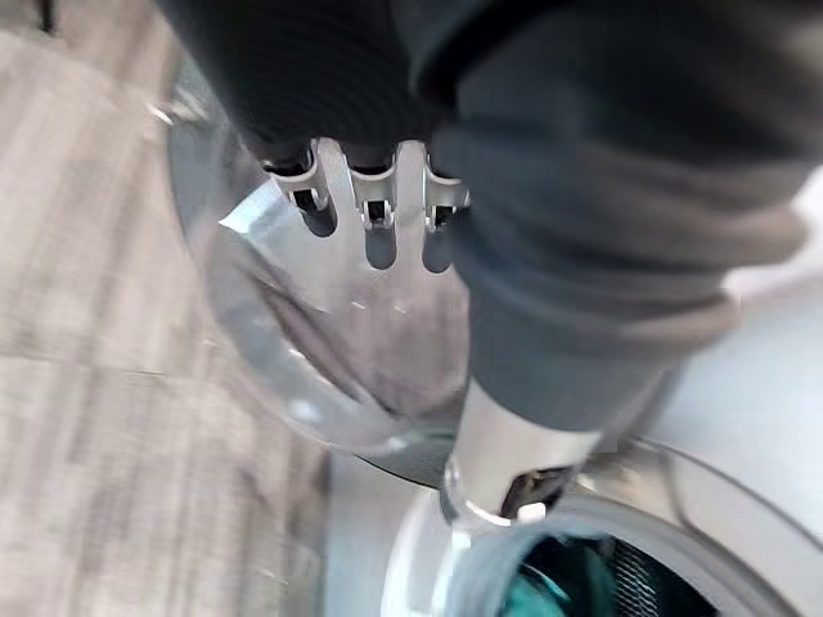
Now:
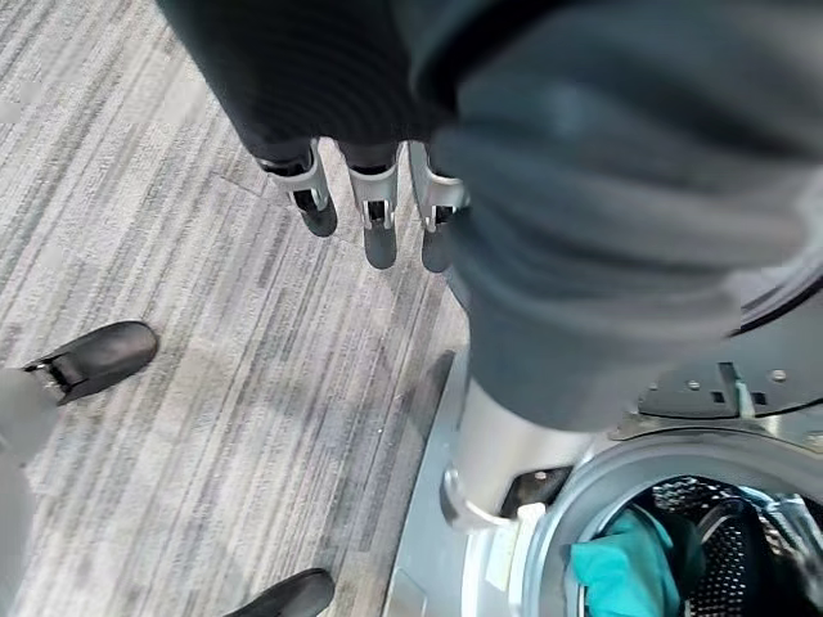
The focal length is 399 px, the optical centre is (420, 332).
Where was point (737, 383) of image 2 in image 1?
hidden
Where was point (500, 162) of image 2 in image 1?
on the gripper
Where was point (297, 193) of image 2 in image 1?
on the gripper
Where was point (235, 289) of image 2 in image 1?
[42, 482]
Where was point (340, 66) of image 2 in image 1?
on the gripper
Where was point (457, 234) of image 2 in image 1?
on the gripper
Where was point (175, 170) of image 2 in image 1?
out of view
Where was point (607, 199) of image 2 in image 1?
on the gripper
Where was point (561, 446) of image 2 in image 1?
on the gripper
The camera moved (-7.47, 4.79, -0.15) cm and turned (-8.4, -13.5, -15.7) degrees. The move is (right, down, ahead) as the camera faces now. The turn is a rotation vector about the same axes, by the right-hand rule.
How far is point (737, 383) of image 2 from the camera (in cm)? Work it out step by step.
Same point in image 1: hidden, so can't triangulate
Depth ≈ 29.0 cm
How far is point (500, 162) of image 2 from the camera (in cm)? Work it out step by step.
Same point in image 1: it moves with the camera, so can't triangulate
Depth ≈ 6.1 cm
